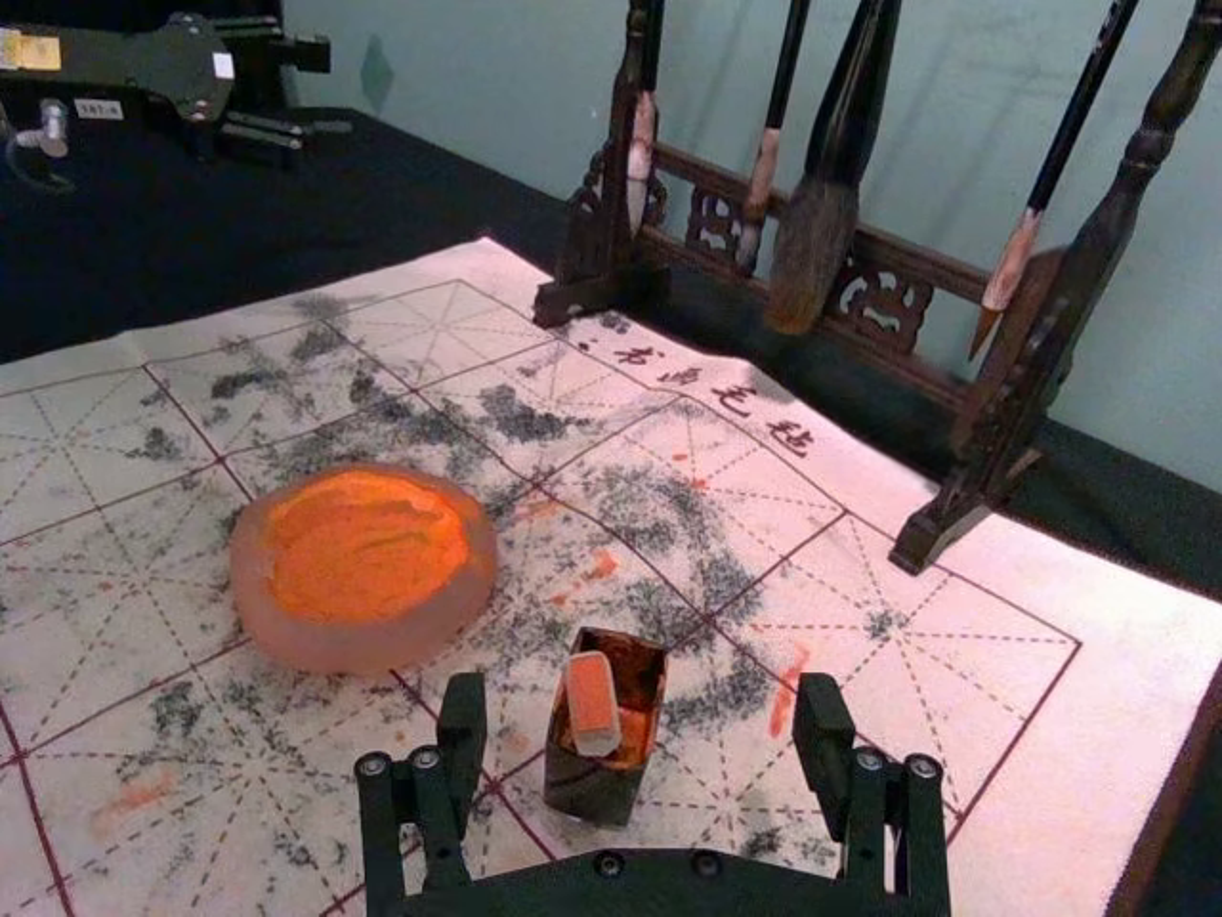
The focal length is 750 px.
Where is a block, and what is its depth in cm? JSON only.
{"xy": [594, 713], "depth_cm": 17.3}
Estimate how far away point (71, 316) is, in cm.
41.5
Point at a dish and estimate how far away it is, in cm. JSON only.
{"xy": [346, 644], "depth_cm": 24.3}
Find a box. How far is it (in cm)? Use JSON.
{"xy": [608, 788], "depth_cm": 19.5}
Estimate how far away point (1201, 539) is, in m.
0.331
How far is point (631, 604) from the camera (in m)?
0.278
